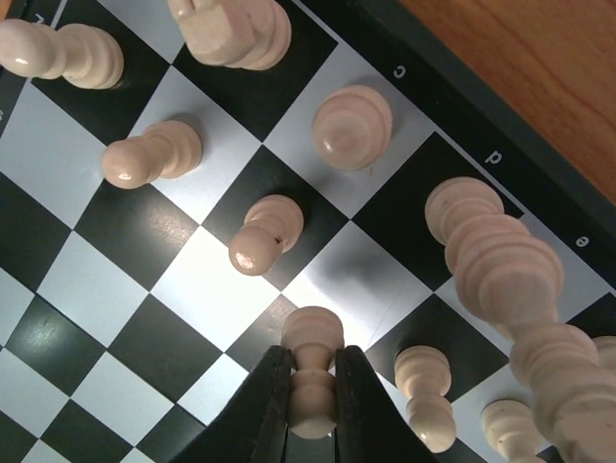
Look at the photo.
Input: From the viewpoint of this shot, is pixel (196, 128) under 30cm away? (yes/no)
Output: Yes
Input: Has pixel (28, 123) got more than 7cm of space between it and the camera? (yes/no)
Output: Yes
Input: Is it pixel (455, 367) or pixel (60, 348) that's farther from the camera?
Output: Pixel (60, 348)
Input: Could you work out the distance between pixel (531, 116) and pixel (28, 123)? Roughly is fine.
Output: 15cm
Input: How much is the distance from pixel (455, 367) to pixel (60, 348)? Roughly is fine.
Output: 14cm
